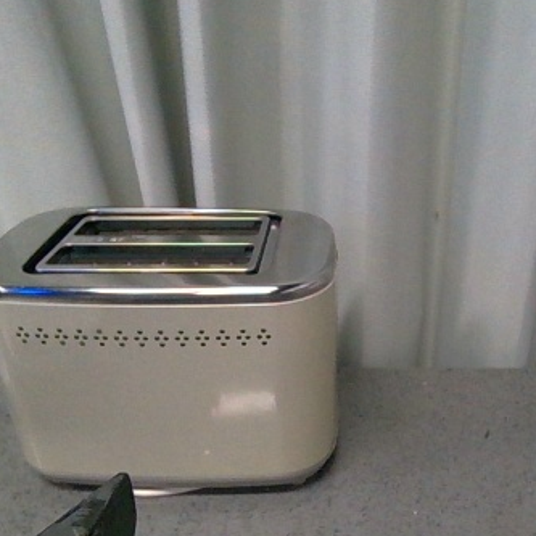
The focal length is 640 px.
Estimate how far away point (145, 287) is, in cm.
40.2
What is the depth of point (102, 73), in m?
0.543
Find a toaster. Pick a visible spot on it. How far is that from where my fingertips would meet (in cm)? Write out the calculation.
Where the fingertips would meet: pixel (382, 491), depth ≈ 10.0 cm
Toaster: pixel (161, 338), depth ≈ 41.6 cm
Forward = object depth − fingertip depth = 41.6 − 10.0 = 31.6 cm
Right of the fingertips ≈ -11.9 cm
Down from the fingertips ≈ -2.8 cm
Straight-line distance = √(forward² + right² + down²) = √(31.6² + (-11.9)² + (-2.8)²) = 33.9 cm
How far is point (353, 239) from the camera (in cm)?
60.4
